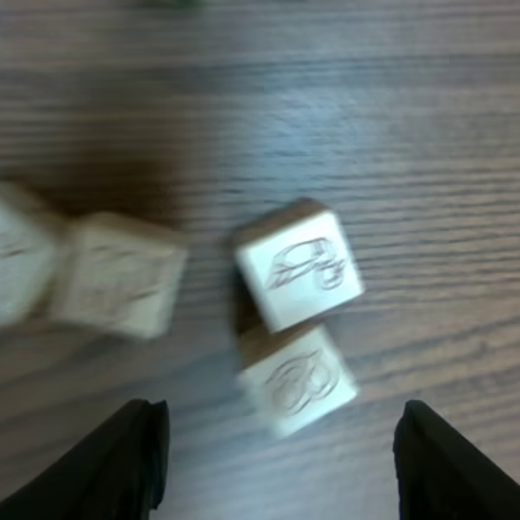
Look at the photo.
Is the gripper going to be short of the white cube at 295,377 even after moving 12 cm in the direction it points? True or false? false
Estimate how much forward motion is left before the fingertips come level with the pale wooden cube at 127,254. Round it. 5 cm
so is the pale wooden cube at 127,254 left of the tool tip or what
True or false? true
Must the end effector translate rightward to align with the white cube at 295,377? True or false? true
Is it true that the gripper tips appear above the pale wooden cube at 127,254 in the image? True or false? false
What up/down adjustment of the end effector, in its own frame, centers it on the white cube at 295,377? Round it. down: 3 cm
